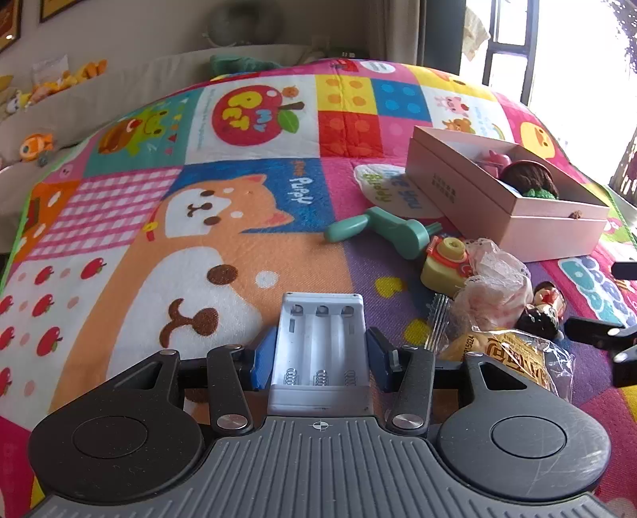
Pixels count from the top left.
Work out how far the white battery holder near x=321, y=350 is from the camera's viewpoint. The depth at the white battery holder near x=321, y=350 is 13.0 centimetres.
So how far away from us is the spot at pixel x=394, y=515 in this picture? The z-distance from the camera to the spot at pixel x=394, y=515 is 3.5 centimetres.
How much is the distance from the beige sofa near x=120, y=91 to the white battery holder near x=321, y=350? The segment joining the beige sofa near x=120, y=91 and the white battery holder near x=321, y=350 has a length of 131.2 centimetres.
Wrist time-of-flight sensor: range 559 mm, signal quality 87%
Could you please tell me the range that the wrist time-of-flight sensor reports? The wrist time-of-flight sensor reports a range of 559 mm.
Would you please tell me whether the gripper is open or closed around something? The gripper's jaws are apart, with a white object between them.
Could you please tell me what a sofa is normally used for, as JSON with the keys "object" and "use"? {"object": "sofa", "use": "sitting or relaxing on"}
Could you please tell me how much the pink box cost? I'm afraid I can't tell the price of the pink box from a photo.
